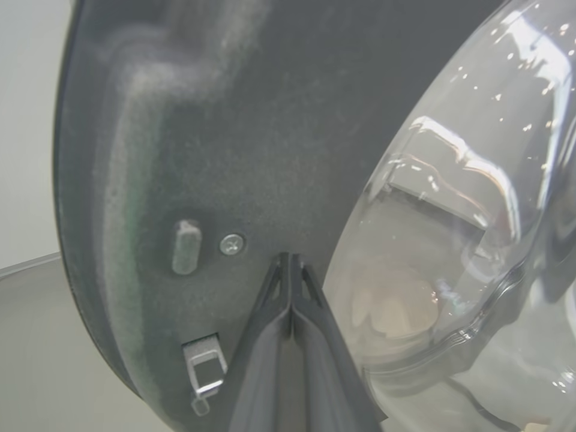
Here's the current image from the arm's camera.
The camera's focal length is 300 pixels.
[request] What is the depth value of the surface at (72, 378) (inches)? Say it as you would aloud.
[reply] Eighteen inches
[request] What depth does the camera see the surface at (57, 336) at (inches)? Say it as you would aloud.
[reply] Twenty inches
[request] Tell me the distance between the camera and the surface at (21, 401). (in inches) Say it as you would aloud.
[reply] Seventeen inches
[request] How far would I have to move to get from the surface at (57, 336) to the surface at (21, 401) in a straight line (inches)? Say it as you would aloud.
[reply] Four inches
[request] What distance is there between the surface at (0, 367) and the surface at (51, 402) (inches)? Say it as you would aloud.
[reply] Five inches
